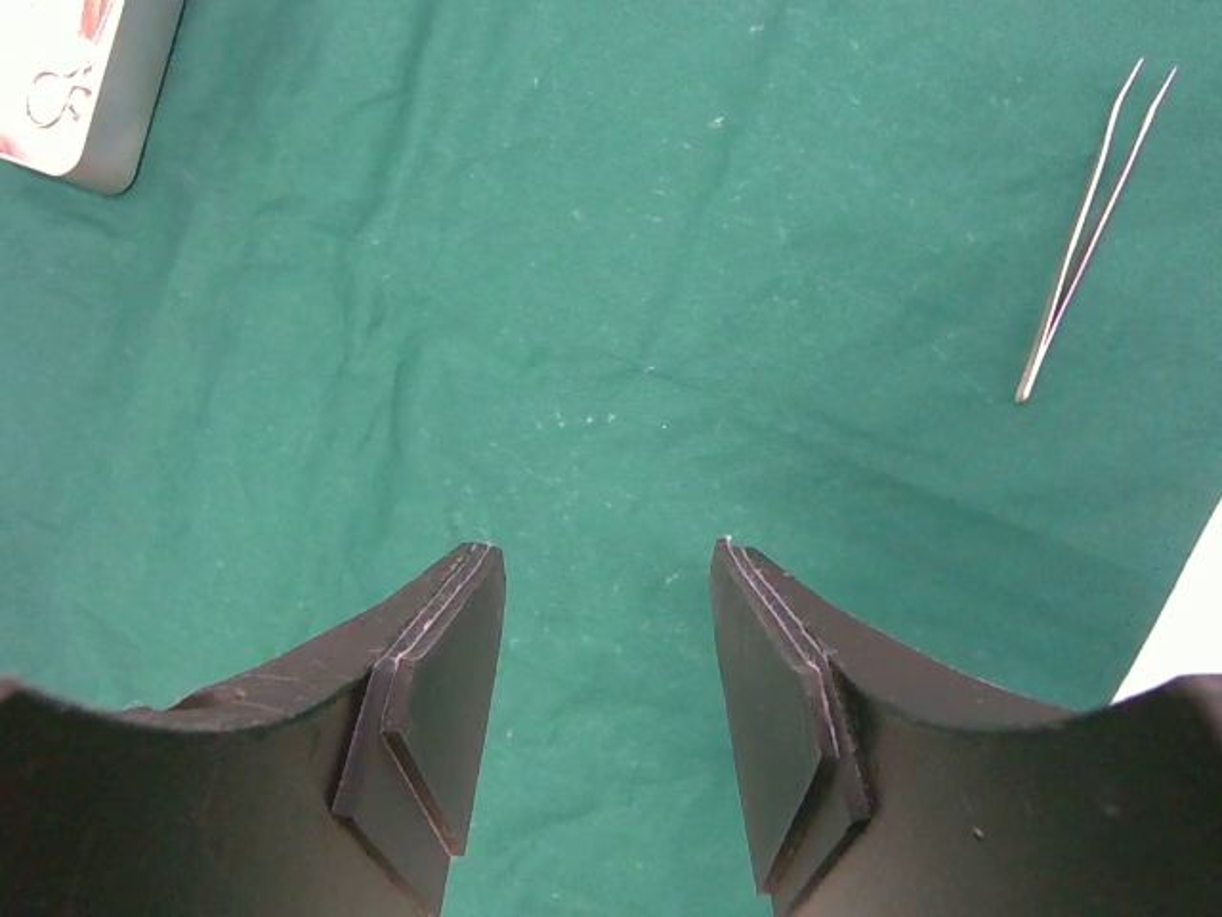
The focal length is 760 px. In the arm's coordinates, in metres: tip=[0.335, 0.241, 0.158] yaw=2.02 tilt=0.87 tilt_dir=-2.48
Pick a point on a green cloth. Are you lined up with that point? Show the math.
Green cloth: at (596, 287)
Spot straight below the gripper: (691, 496)
Gap right in the picture ~ -0.039 m
Gap up in the picture ~ 0.083 m
Picture right, in the arm's axes = (cos(yaw), sin(yaw)) = (cos(2.02), sin(2.02)) = (-0.434, 0.901)
Picture up, in the arm's axes = (-sin(yaw), cos(yaw)) = (-0.901, -0.434)
Move = gap right * picture right + gap up * picture up = -0.039 * (-0.434, 0.901) + 0.083 * (-0.901, -0.434) = (-0.058, -0.071) m
New position = tip + move = (0.335, 0.241) + (-0.058, -0.071) = (0.277, 0.170) m
Distance to move = sqrt((-0.058)**2 + (-0.071)**2) = 0.092 m
Lined up (within 0.02 m)? 0.092 >= 0.02, so no
